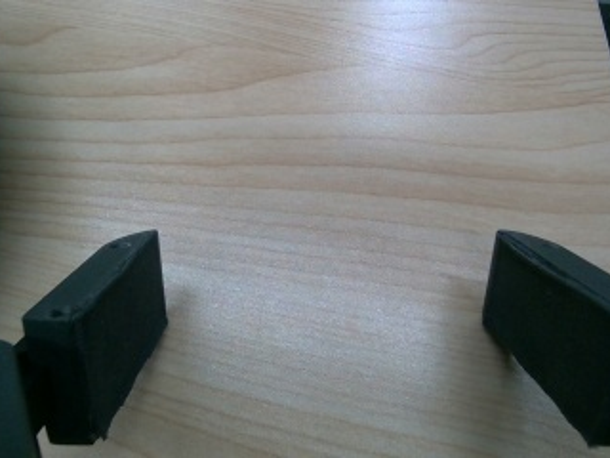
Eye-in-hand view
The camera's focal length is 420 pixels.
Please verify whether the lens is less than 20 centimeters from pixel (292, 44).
yes
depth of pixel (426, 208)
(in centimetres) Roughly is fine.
12
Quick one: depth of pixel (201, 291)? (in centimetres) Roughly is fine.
10
